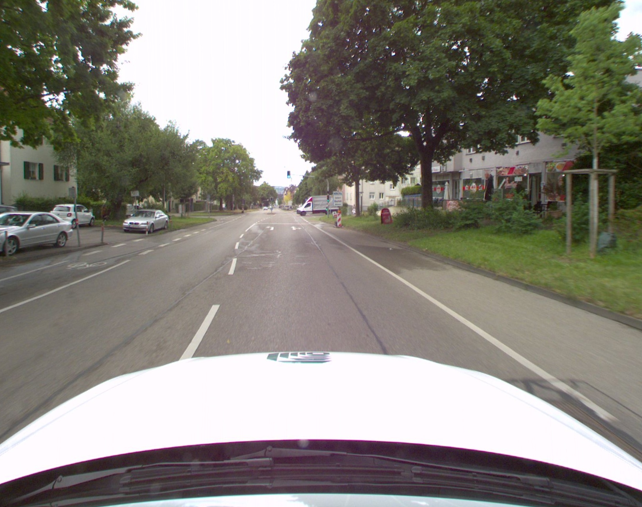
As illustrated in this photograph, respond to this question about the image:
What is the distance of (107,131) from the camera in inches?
1086

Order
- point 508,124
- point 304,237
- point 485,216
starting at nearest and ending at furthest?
point 508,124, point 485,216, point 304,237

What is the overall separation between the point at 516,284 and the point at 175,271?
7851mm

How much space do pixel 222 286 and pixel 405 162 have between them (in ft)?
69.7

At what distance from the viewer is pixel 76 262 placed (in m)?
11.7

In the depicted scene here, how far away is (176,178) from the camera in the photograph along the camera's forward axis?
29.1 m

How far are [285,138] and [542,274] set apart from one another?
16735 millimetres

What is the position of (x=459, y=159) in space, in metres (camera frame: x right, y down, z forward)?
(11.76, -8.04, 33.09)

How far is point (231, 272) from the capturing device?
947 centimetres

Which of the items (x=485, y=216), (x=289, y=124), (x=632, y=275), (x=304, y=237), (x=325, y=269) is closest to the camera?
(x=632, y=275)

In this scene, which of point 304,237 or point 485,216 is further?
point 304,237

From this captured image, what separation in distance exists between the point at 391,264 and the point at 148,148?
22.4 m

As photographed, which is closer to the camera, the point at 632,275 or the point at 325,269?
the point at 632,275

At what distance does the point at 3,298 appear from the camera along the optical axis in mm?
6667

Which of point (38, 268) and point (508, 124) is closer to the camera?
point (38, 268)

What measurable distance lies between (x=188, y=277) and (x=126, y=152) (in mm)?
21022

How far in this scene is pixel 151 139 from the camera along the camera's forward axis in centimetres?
2670

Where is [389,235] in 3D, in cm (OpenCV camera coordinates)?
(321, -90, 1860)

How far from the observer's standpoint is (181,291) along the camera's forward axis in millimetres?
7247

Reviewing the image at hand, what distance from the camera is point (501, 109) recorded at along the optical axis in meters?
14.4

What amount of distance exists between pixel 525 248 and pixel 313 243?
9.52 metres

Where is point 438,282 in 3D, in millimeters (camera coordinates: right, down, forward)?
(2360, 558, 8191)

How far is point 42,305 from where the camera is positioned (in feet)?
20.2
